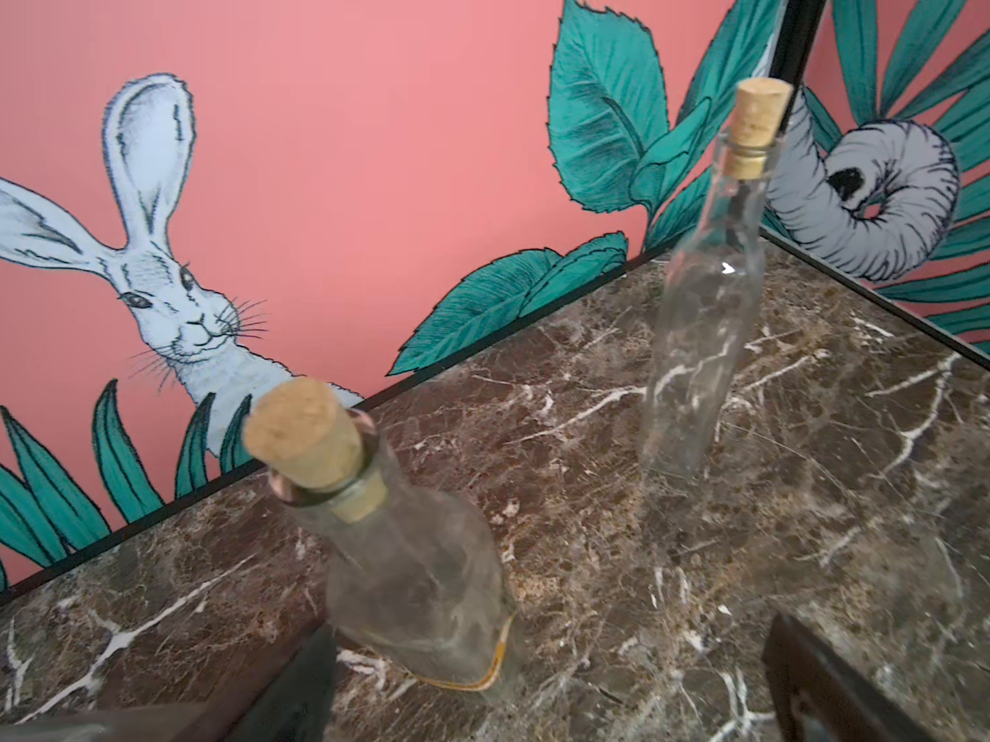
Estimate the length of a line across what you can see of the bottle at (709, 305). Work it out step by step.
True span ≈ 26.6 cm
Endpoints: (675, 475), (755, 78)
Span in the image = √((755 - 675)² + (475 - 78)²) = 405 px
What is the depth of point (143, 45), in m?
0.258
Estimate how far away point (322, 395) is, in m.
0.108
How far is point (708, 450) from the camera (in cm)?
40.1
